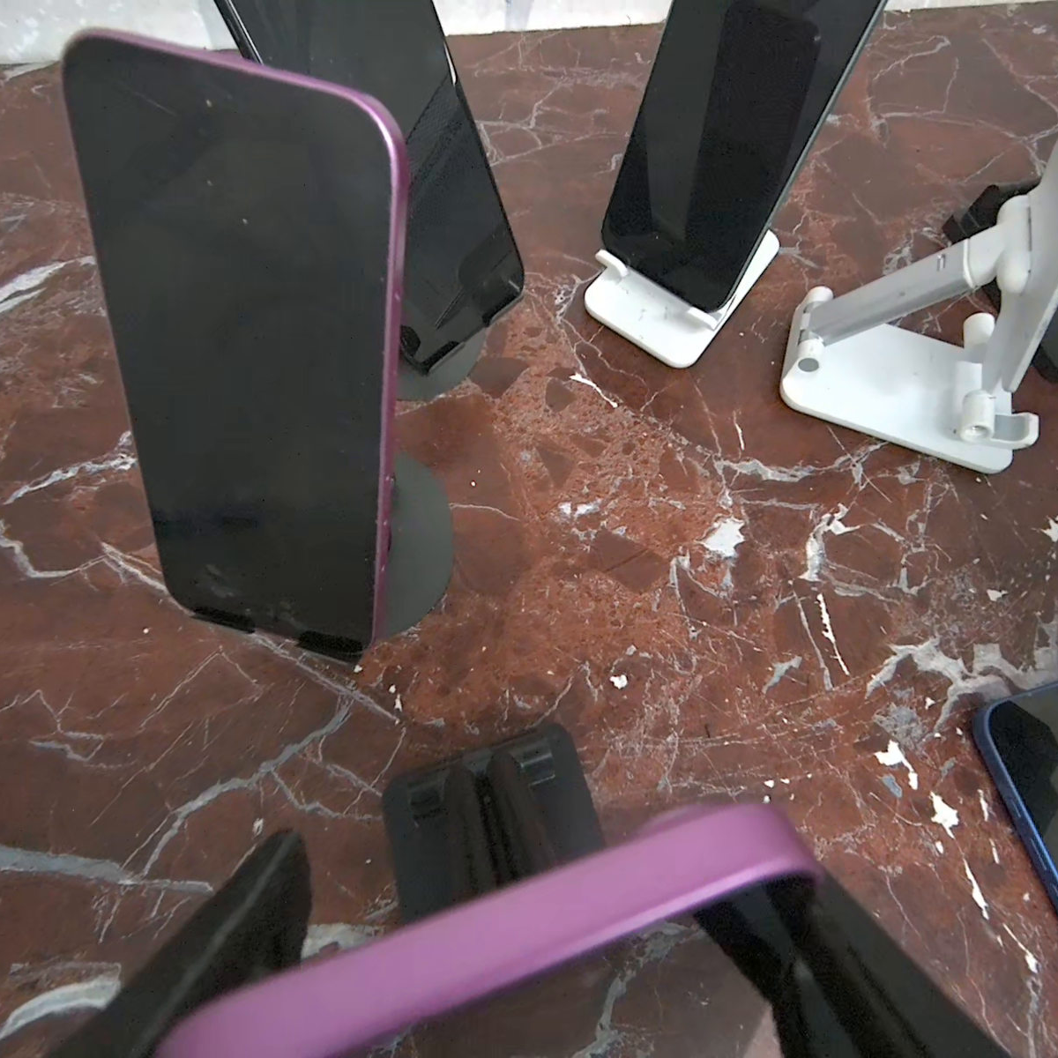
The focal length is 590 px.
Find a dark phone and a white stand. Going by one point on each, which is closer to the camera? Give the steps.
Dark phone: pixel (755, 60), depth ≈ 22.1 cm
White stand: pixel (896, 383), depth ≈ 29.1 cm
Depths: 22.1 < 29.1
Closer: dark phone
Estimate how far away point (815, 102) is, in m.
0.22
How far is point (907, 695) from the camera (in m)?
0.24
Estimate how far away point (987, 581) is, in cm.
26.1
